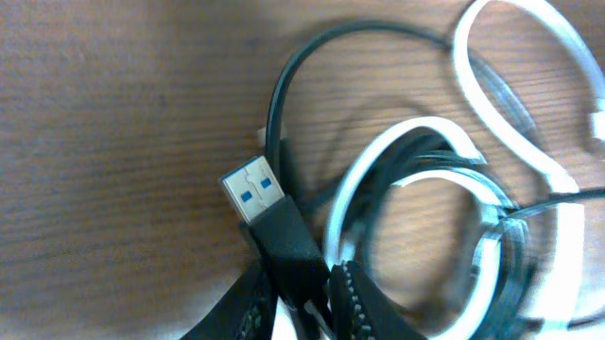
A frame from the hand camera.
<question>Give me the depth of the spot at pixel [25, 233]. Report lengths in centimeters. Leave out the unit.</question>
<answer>8.9</answer>
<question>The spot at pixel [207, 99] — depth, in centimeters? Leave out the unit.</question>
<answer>10.5</answer>
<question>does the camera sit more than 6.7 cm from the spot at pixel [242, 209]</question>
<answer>Yes</answer>
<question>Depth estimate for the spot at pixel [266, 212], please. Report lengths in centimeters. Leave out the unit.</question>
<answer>9.3</answer>
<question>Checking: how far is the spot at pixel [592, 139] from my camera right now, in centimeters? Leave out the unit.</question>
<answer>16.4</answer>
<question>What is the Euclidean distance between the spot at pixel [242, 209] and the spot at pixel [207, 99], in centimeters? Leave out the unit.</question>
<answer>4.1</answer>
